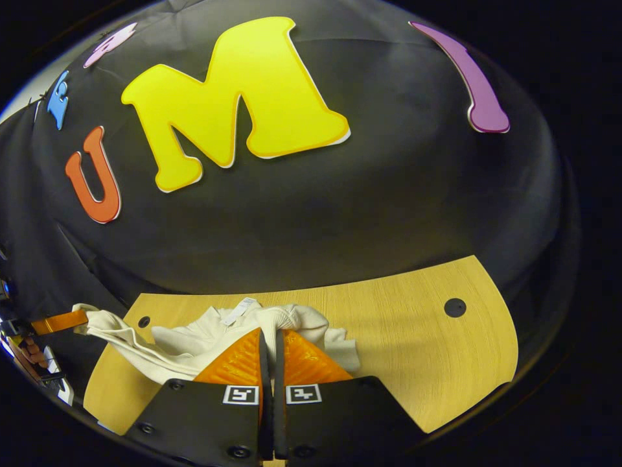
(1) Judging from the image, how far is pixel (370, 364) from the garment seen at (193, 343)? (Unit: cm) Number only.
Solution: 37.0
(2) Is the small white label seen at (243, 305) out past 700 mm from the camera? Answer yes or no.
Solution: No
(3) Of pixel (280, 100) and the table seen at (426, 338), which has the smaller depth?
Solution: pixel (280, 100)
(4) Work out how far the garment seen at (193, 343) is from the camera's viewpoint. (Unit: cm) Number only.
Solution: 33.7
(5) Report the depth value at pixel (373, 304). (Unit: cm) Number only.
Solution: 41.0
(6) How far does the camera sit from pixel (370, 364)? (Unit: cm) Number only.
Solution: 28.8
